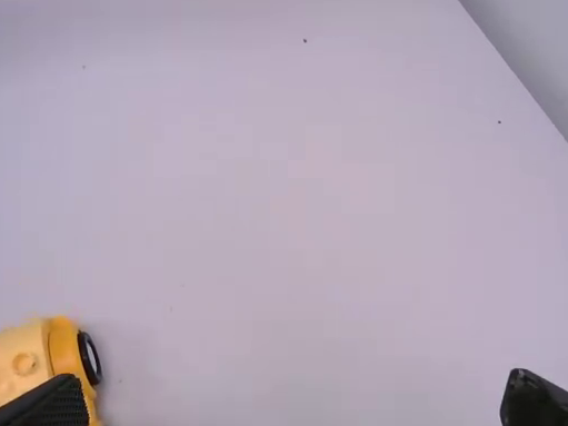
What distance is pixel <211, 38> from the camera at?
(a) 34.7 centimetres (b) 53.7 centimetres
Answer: (a)
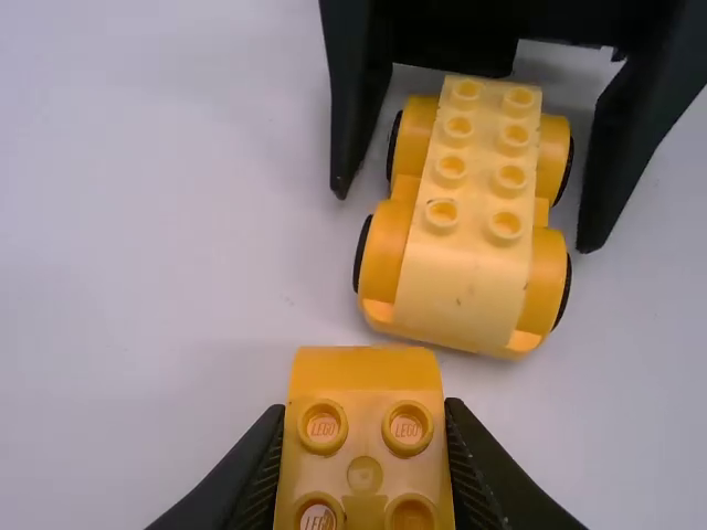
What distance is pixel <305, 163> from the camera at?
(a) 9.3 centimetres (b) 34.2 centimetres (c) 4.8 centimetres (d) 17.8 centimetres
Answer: (d)
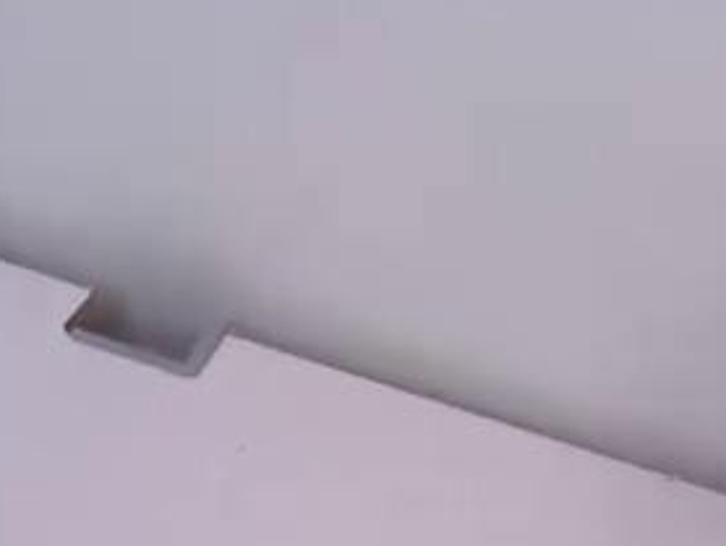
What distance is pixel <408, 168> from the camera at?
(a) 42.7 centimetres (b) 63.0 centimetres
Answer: (a)
